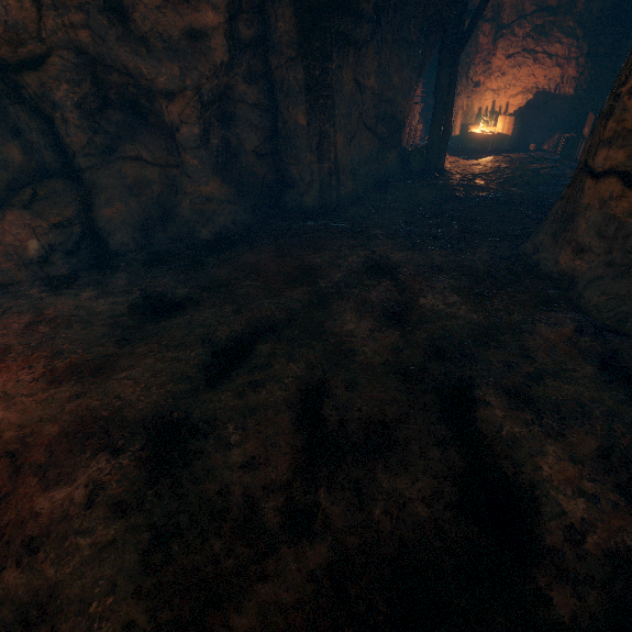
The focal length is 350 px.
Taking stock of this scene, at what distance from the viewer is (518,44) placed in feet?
38.4

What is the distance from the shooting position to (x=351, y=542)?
2.62 meters

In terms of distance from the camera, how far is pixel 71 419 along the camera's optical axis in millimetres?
3675

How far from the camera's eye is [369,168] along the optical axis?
379 inches

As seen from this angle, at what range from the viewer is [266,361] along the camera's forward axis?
423 centimetres

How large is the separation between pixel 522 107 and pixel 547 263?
1047cm

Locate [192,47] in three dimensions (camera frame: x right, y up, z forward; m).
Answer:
(-2.24, 4.88, 6.41)

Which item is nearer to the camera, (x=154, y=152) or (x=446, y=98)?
(x=154, y=152)

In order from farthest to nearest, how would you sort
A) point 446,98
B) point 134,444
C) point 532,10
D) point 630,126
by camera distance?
point 532,10
point 446,98
point 630,126
point 134,444

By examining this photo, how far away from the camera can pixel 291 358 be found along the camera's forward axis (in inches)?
165

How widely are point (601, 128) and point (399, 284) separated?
313cm

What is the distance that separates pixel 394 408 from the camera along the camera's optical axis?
3.64 m

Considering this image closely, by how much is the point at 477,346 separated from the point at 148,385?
154 inches

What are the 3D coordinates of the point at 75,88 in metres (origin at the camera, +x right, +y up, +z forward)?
(-4.30, 4.06, 6.31)

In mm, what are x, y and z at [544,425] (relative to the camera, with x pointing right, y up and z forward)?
(2158, -1039, 3305)

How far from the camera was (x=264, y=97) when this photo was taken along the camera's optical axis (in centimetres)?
786

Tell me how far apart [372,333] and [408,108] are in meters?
7.71

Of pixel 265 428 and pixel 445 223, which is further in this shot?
pixel 445 223

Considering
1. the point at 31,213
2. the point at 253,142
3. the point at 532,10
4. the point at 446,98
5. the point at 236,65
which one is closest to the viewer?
the point at 31,213

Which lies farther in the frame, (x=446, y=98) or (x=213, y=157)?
(x=446, y=98)

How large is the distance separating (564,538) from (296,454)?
2128mm

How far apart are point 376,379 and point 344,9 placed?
7.21 meters

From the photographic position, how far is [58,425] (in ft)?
11.9
